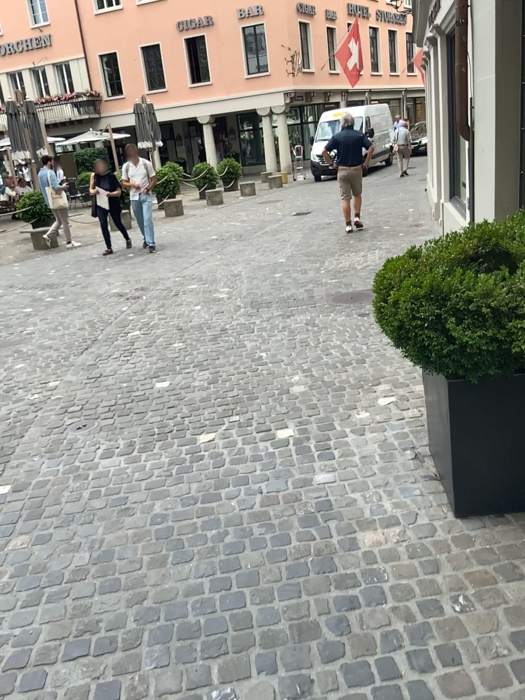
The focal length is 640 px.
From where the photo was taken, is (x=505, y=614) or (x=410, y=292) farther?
(x=410, y=292)

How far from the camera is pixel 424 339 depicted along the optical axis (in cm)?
239

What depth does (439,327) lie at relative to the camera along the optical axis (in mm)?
2352

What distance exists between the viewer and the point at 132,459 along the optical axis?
3.57 meters

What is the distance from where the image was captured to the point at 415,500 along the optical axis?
9.13 ft

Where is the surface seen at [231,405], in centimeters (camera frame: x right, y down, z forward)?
(-20, 36, 413)

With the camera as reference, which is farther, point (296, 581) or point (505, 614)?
point (296, 581)

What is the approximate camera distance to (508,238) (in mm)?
2458

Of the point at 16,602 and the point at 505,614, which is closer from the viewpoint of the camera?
the point at 505,614

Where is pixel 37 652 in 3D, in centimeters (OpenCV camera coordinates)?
(-77, 104, 219)

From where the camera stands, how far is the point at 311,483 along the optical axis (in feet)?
10.0

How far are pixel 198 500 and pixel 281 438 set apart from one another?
2.36 ft

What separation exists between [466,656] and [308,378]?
2.58m

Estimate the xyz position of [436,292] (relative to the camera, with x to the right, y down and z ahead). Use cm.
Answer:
(64, -21, 235)

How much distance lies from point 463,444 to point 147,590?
4.39 ft

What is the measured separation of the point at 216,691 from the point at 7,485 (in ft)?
6.57

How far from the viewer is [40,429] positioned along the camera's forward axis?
13.7 feet

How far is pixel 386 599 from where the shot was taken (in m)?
2.21

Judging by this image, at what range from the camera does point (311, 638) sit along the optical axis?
2085mm

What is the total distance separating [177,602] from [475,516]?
1216 mm

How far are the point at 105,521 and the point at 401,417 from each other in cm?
170
